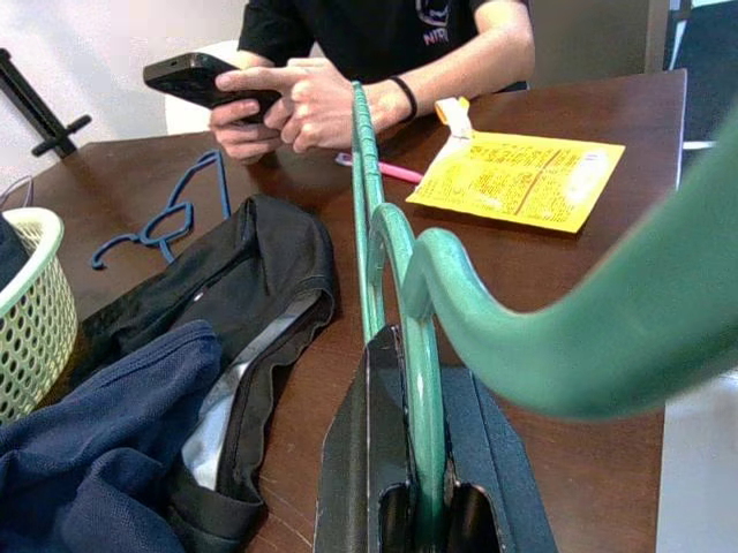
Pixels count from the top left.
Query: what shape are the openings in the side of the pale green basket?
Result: they're small rounded ovals.
Query: The yellow leaflet at (518,177) to pixel (178,245), how far?
Result: 13.7 inches
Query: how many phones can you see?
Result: there is one phone.
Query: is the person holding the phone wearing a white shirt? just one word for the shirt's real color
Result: black
Query: Check whether the distance from the camera to pixel (594,234) is below 30 inches.
Result: yes
Query: Going by depth from the camera, is the yellow leaflet at (518,177) the nearer one relative to pixel (393,366)?
Result: no
